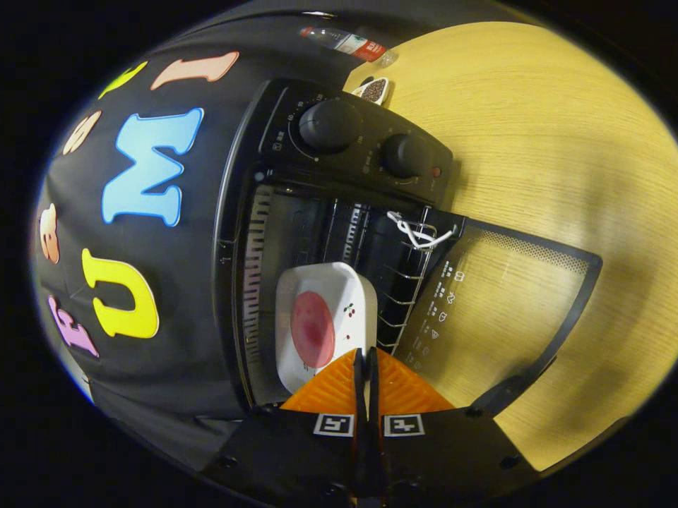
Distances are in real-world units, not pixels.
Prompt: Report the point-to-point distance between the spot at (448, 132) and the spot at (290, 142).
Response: 0.187 m.

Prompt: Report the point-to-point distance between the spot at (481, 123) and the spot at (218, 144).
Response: 0.594 m.

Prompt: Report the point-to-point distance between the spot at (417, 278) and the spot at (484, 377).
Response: 0.123 m.

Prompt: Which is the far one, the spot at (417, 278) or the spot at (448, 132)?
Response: The spot at (448, 132).

